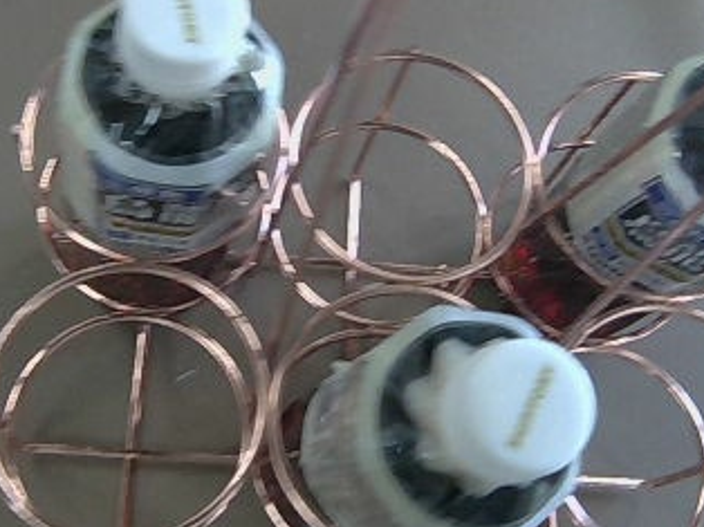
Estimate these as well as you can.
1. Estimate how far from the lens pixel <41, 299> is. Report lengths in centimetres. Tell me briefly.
39.7 centimeters, roughly.
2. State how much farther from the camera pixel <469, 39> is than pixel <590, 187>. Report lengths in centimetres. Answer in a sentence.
It's 12.1 centimeters deeper.
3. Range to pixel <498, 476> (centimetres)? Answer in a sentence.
Its depth is about 26.2 centimeters.
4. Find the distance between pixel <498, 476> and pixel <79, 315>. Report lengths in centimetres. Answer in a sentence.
It comes to 20.3 centimeters.
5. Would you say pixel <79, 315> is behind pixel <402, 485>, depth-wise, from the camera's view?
Yes
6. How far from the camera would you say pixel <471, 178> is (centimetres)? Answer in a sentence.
I'd estimate 45.2 centimeters.
